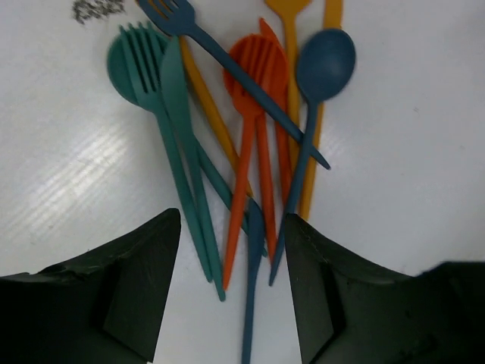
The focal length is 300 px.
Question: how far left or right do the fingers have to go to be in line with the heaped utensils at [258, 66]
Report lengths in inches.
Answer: 0.6 inches right

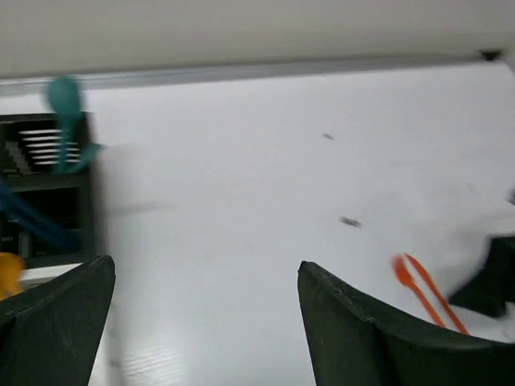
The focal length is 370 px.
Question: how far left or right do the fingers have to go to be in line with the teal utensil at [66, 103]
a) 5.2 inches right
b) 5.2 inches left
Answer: b)

